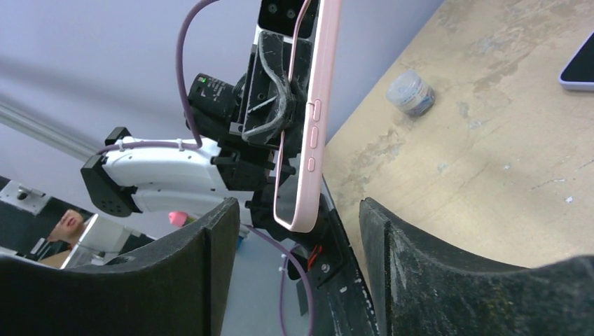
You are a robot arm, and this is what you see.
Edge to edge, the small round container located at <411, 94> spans 7.0 cm.
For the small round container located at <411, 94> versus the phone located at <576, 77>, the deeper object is the small round container.
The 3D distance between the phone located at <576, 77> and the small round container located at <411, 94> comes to 20.0 cm.
